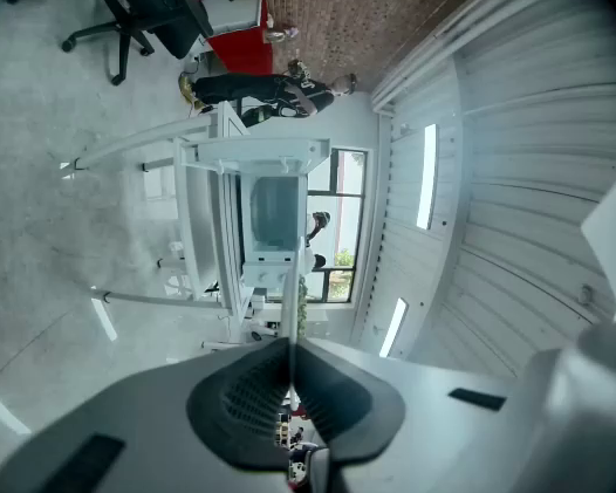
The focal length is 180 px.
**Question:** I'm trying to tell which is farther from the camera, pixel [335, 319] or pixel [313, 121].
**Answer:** pixel [335, 319]

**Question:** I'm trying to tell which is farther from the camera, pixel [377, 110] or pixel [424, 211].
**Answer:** pixel [377, 110]

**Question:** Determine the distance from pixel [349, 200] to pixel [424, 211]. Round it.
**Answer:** about 5 feet

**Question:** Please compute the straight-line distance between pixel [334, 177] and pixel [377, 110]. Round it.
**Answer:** about 4 feet

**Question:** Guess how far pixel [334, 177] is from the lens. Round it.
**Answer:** about 10 feet

